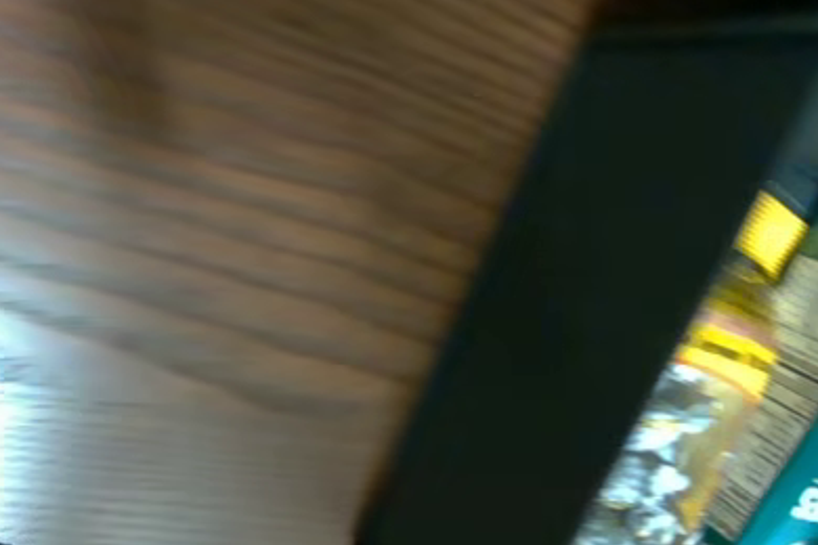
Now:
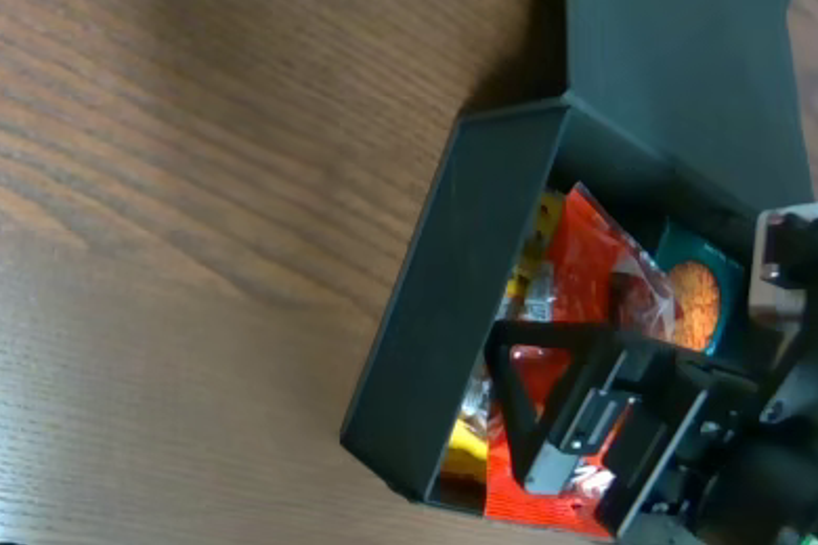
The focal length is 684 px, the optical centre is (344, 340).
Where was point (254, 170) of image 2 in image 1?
[253, 218]
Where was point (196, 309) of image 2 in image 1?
[178, 438]
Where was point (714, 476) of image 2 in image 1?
moved
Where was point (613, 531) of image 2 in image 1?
moved
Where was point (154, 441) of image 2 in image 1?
out of view
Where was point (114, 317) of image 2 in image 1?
[51, 469]
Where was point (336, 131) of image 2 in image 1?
[392, 132]
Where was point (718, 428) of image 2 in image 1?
moved
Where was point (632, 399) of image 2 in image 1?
moved
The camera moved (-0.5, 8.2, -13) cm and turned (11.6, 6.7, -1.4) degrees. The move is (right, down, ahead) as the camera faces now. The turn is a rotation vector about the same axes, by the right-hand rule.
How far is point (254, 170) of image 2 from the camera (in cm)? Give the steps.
Match in image 1: (253, 218)
Lens distortion: small
Without the rotation = (253, 218) rotated by (-11.6, -6.7, 1.4) degrees = (173, 354)
Shift in y = 354 - 170 = 184 px
Pixels from centre = 354 - 340 = 14 px
Depth = (focal length × move down - pixels from centre × move ahead) / shift = (684 × 8.2 - 14 × (-13)) / 184 = (5608.8 - (-182)) / 184 = 5790.8 / 184 = 31.5 cm
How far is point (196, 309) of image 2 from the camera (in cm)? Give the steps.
Match in image 1: (178, 438)
Lens distortion: small
Without the rotation = (178, 438) rotated by (-11.6, -6.7, 1.4) degrees = (74, 587)
Shift in y = 587 - 309 = 278 px
Pixels from centre = 587 - 340 = 247 px
Depth = (focal length × move down - pixels from centre × move ahead) / shift = (684 × 8.2 - 247 × (-13)) / 278 = (5608.8 - (-3211)) / 278 = 8819.8 / 278 = 31.7 cm
